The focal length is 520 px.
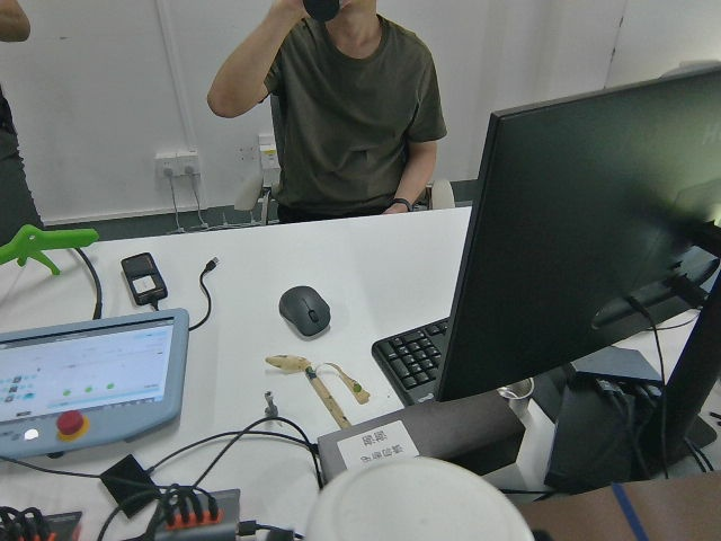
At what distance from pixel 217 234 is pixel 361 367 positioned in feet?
1.492

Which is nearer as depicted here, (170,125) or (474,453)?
(474,453)

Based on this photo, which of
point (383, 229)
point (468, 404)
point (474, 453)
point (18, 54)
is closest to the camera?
point (474, 453)

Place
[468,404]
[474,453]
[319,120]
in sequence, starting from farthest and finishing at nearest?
1. [319,120]
2. [468,404]
3. [474,453]

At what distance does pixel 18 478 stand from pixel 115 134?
5.841 ft

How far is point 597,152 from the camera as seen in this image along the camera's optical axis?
0.393 m

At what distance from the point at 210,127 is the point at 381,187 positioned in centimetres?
109.2

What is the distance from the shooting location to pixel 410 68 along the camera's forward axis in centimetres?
128.2

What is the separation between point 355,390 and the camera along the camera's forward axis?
722mm

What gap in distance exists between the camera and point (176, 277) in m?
0.932

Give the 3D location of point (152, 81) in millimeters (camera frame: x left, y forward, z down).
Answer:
(807, 2007, -721)

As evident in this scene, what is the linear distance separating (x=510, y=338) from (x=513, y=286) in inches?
3.03

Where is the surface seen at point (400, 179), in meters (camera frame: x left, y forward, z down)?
(-0.105, 1.417, -0.242)

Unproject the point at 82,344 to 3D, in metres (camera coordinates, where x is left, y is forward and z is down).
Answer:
(0.409, 0.764, 0.111)

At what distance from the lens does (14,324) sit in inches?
33.25

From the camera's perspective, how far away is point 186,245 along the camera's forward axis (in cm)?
101.2

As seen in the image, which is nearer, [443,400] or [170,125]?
[443,400]

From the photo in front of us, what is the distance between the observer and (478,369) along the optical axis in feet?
1.714

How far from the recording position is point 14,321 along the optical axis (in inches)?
33.34

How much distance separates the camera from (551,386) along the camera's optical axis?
720 mm

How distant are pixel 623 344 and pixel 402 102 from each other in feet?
2.628

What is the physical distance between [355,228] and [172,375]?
47.7 centimetres

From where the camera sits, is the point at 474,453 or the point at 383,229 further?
the point at 383,229
